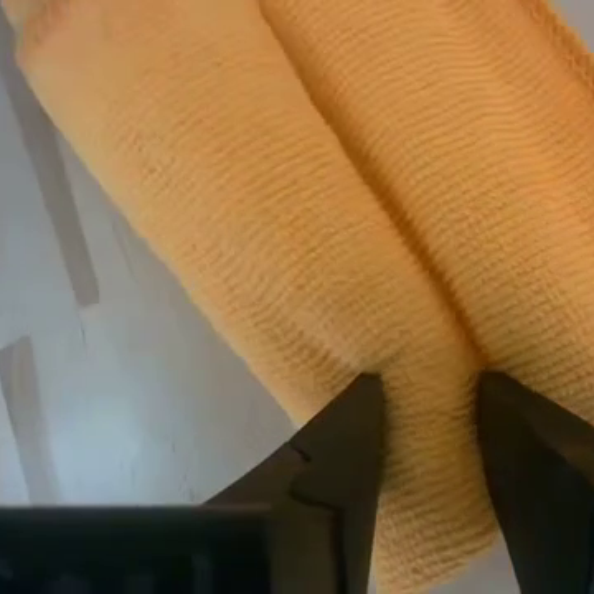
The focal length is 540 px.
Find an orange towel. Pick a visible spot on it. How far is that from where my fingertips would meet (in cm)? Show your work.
Where the fingertips would meet: pixel (430, 390), depth ≈ 10.9 cm
Orange towel: pixel (421, 213), depth ≈ 10.9 cm
Forward = object depth - fingertip depth = 10.9 - 10.9 = 0.0 cm
Right of the fingertips ≈ -0.2 cm
Down from the fingertips ≈ -3.6 cm
Total distance = √(forward² + right² + down²) = √(0.0² + (-0.2)² + (-3.6)²) = 3.6 cm
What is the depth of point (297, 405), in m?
0.112
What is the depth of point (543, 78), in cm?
11.1
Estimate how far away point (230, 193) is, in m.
0.112
